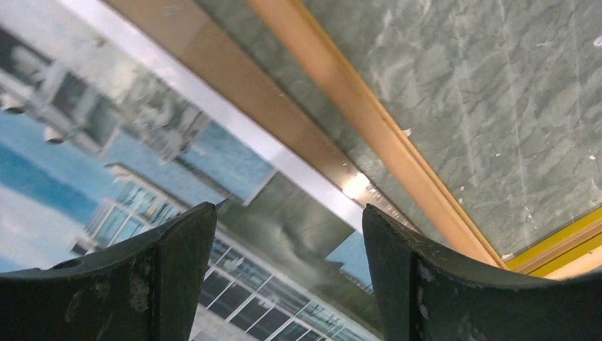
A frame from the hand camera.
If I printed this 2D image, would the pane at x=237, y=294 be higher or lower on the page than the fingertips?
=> lower
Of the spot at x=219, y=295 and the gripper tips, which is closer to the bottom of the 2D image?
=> the spot at x=219, y=295
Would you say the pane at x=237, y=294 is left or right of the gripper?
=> left
